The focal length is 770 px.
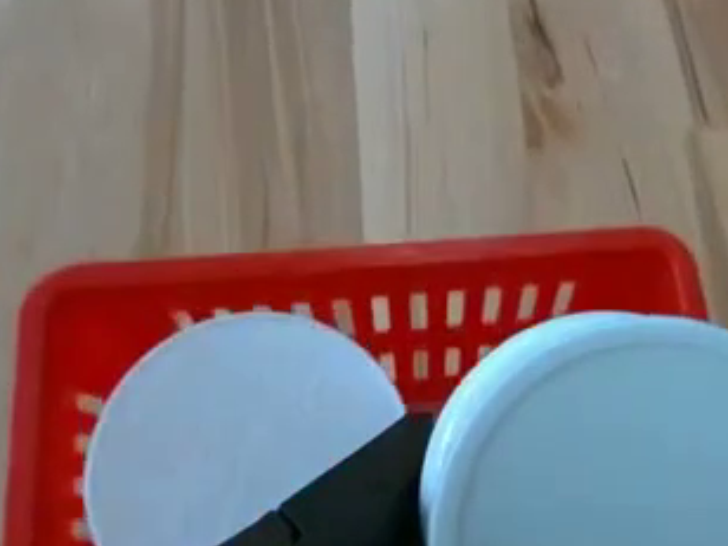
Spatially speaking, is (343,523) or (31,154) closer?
(343,523)

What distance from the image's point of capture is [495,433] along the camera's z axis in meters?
0.06

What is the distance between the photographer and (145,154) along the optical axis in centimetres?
21.1

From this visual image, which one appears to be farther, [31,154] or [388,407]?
[31,154]

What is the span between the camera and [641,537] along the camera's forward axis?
0.06 m

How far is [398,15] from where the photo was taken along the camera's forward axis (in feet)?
0.73

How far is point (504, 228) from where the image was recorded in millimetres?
196

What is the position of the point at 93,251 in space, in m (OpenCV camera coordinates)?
(-0.063, -0.005, 0.202)

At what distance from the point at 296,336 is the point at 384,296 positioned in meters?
0.02

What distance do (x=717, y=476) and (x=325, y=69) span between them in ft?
0.58

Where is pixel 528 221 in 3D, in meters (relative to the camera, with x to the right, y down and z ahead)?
(0.043, -0.014, 0.196)

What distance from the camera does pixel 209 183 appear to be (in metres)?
0.21

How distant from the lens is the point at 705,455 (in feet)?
0.19

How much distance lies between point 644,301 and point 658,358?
0.07 metres

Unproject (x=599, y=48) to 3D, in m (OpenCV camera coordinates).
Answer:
(0.067, -0.064, 0.214)

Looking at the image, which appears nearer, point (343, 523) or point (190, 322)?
point (343, 523)

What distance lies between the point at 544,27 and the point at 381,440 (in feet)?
0.53

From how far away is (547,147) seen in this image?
8.03 inches

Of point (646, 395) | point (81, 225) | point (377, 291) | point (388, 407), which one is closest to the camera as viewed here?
point (646, 395)

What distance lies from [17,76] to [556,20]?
0.472 feet

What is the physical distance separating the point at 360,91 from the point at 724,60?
4.13 inches

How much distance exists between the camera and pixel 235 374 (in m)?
0.12

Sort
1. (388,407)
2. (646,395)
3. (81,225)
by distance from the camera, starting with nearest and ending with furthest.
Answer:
1. (646,395)
2. (388,407)
3. (81,225)
